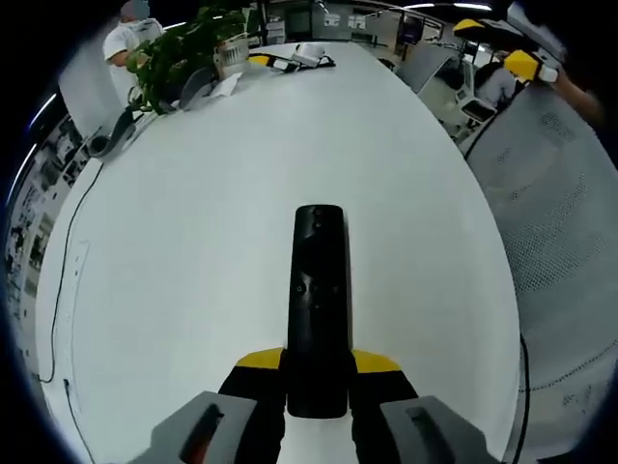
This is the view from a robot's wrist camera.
What's the camera depth reading for the spot at pixel <271, 189> in cm?
Answer:
18.1 cm
What's the camera depth reading for the spot at pixel <201, 320> in cm?
Answer:
12.9 cm
What's the camera depth reading for the spot at pixel <366, 170> in cm?
Answer:
19.1 cm
What's the camera depth reading for the remote located at <317, 308> in cm?
Answer:
11.4 cm
What's the camera depth reading for the spot at pixel <274, 272> in cm?
Answer:
14.6 cm
What's the camera depth reading for the spot at pixel <192, 157> in cm?
Answer:
21.4 cm
